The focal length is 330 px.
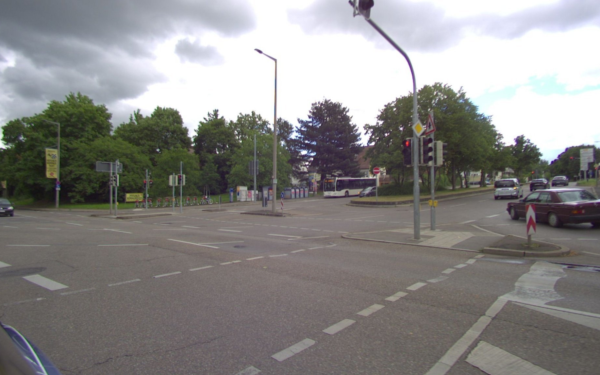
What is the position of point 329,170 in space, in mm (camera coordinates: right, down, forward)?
(6073, -3437, 67813)

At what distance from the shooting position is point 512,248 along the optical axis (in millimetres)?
7870

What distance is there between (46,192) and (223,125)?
30.3 m

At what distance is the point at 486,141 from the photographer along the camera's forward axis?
35.0m

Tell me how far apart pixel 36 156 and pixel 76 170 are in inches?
233

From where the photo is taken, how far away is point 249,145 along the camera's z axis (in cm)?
4917

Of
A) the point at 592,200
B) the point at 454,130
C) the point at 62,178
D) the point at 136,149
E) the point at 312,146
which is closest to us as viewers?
the point at 592,200

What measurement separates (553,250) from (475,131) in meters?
26.4

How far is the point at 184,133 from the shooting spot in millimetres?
54842

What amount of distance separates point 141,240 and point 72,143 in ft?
167

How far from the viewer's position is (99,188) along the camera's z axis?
47.6m

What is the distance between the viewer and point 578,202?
1109cm

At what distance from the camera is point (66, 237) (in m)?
10.6

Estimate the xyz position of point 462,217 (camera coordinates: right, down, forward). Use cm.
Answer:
(723, 132, 1467)

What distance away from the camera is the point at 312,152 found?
202ft

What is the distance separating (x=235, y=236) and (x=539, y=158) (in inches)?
3679

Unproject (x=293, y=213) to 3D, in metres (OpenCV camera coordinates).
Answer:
(-0.42, 1.72, 22.08)

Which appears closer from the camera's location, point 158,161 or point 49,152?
point 49,152

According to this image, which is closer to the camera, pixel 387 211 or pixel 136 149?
pixel 387 211

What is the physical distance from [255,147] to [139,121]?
20592 mm

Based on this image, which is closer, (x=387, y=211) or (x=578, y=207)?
(x=578, y=207)

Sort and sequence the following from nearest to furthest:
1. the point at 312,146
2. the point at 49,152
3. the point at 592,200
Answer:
the point at 592,200
the point at 49,152
the point at 312,146

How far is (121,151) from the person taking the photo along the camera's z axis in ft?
147
